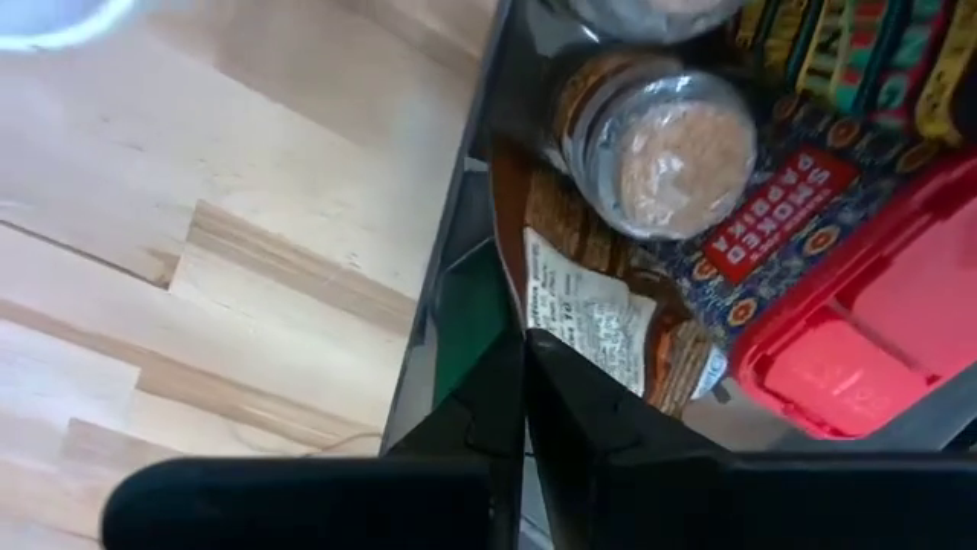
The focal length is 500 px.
left shift needed to align gripper with the jar at (657, 145)?
(a) Yes (b) No
(b) No
Is the red box at (855, 330) less than 2 inches from the gripper's fingertips?
(a) No (b) Yes
(a) No
Does the end effector need a leftward or rightward shift to align with the brown packet at (599, 324)?
(a) right (b) left
(a) right
Measured only along the gripper's pointing direction, how far away from the fingertips is the jar at (657, 145) (inches)?
0.3 inches.
how far do I still have to push forward to be even with the brown packet at (599, 324)
(a) 1.0 inches (b) 0.6 inches
(b) 0.6 inches
how far do I still have to push forward to be even with the white label at (538, 312)
(a) 0.4 inches (b) 0.8 inches
(a) 0.4 inches
up or down in the cam view to aim at the jar at (657, 145)
(a) down (b) up
(b) up
